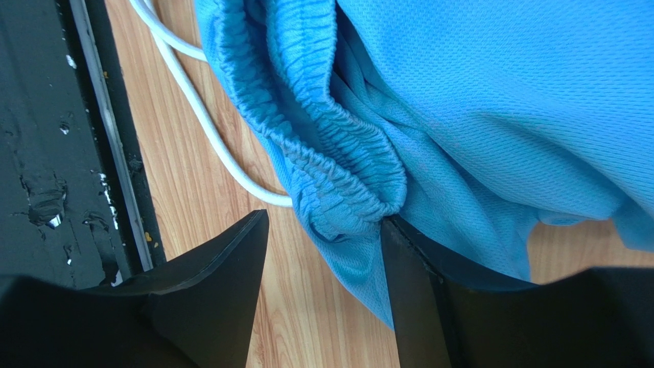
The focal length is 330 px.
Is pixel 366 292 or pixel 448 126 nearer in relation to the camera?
pixel 448 126

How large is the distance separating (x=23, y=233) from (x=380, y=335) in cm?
26.3

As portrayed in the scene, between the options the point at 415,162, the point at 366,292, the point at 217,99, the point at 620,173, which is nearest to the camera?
the point at 620,173

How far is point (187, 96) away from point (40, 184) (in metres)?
0.133

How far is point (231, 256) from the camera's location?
0.322ft

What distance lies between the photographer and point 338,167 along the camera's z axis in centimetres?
13.4

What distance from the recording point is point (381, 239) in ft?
0.476

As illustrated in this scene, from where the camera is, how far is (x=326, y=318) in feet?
0.703

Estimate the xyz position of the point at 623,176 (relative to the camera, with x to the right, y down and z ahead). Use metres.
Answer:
(0.093, -0.002, 0.100)

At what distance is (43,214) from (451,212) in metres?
0.267

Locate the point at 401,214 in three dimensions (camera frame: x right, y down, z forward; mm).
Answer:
(36, 14, 151)

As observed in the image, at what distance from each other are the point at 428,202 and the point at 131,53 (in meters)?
0.184

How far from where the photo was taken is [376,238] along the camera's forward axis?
0.156 meters

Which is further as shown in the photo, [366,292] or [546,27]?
[366,292]

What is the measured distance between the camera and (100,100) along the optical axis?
0.208 metres

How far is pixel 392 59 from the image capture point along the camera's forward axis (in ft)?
0.389

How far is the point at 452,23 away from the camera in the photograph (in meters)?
0.114
